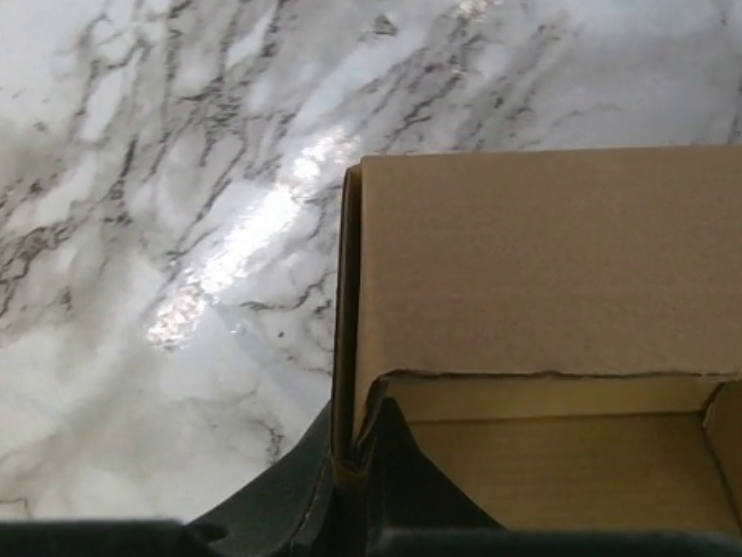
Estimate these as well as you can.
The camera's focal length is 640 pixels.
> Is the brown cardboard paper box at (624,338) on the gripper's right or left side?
Right
